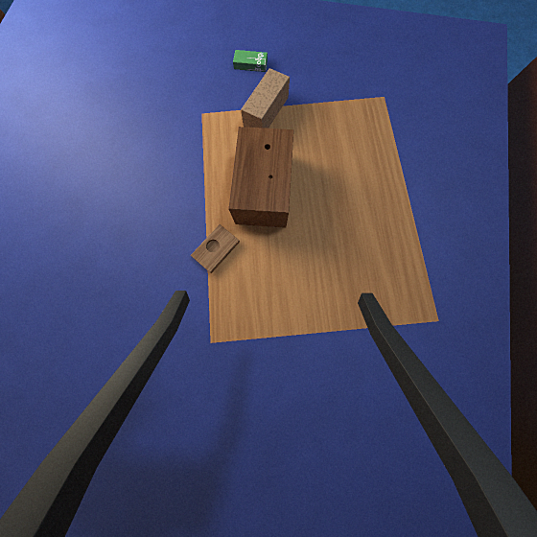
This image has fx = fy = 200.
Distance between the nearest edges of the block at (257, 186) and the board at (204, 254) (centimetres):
1.7
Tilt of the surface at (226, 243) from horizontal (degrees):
1
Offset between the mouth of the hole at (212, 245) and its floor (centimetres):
0.5
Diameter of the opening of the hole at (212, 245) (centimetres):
2.1
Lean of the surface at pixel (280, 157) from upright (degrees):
90
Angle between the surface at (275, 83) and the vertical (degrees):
90
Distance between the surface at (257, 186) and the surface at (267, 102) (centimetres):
16.4
